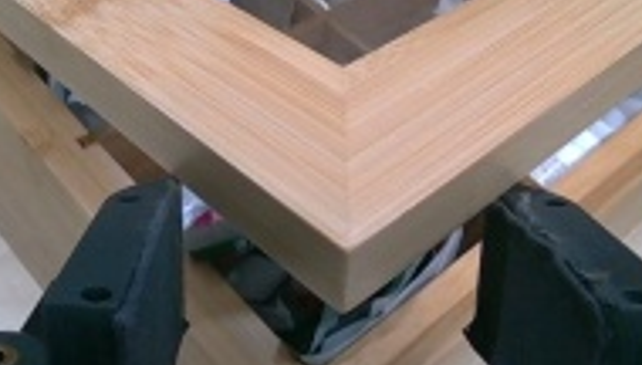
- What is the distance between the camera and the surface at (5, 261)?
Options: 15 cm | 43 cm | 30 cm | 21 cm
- 21 cm
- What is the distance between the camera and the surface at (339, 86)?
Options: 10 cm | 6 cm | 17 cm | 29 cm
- 10 cm
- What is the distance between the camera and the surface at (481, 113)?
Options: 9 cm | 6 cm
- 9 cm
